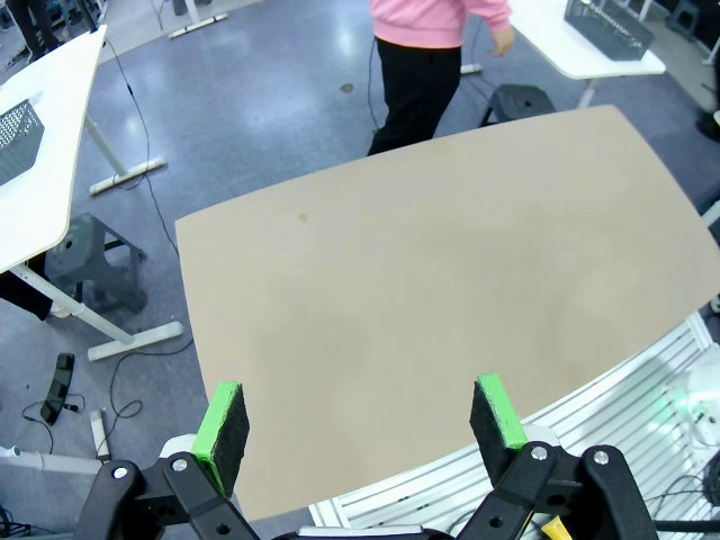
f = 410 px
Q1. Estimate the camera's range to point x=197, y=153.
A1. Approx. 2.04 metres

Q2. Is the distance from the camera to point x=114, y=442 smaller than the distance from the camera to point x=462, y=291?
A2. No

Q3. Point x=197, y=153 is how far from point x=308, y=154?
A3. Approx. 0.63 metres

Q4. Estimate how far from the lens point x=261, y=86 is.
A4. Approx. 2.26 metres

Q5. Which is nearer to the camera, would you say: point x=308, y=154 or point x=266, y=506?
A5. Point x=266, y=506

Q6. distance camera point x=494, y=109
A6. Approx. 1.65 metres

Q7. Let me check the distance from point x=114, y=442 to point x=462, y=291.
A7. Approx. 1.55 metres

Q8. Find the distance between point x=266, y=506 and point x=261, y=86.
A8. Approx. 2.33 metres

